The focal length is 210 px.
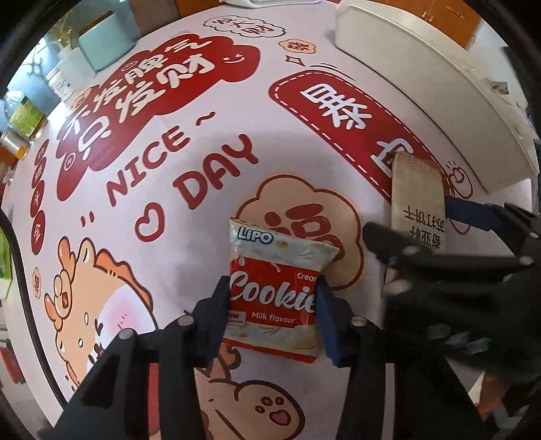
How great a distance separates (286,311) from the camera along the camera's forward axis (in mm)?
106

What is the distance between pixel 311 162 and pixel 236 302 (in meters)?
0.11

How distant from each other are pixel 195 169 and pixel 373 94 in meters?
0.20

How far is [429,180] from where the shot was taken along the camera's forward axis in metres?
0.13

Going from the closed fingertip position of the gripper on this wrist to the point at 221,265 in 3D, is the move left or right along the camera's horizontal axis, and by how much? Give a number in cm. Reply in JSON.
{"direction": "left", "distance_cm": 3.0}

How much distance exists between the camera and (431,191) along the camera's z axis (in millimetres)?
125

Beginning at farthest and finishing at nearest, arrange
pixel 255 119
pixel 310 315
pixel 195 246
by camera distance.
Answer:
pixel 255 119
pixel 195 246
pixel 310 315

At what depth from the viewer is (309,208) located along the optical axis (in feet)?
0.46

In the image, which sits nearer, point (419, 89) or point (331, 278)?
point (331, 278)

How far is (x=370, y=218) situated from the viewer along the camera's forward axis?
5.35 inches

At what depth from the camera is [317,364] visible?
111mm

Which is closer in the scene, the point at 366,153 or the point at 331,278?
the point at 331,278

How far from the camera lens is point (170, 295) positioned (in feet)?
0.41

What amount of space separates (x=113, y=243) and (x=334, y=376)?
0.19m

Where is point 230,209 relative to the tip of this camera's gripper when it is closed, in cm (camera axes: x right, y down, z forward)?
(-2.6, -4.8, 0.9)

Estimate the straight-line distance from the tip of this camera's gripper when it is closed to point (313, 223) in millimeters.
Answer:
49

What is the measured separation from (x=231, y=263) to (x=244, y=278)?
0.037 ft

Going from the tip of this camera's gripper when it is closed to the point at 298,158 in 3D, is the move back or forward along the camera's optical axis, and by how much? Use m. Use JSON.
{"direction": "forward", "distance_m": 0.019}

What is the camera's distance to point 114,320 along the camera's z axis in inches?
4.67

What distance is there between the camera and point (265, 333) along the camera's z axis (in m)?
0.10

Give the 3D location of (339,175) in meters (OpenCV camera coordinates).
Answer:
(0.053, -0.040, 0.145)

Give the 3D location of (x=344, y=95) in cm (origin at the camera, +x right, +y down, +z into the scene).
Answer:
(7.6, -13.6, 17.0)

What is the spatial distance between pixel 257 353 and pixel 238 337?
0.076ft

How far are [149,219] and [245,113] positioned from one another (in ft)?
0.39

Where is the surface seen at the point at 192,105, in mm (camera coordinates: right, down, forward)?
(-76, -123, 170)

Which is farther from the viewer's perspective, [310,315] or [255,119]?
[255,119]

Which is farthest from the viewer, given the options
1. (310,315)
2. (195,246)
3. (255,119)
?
(255,119)
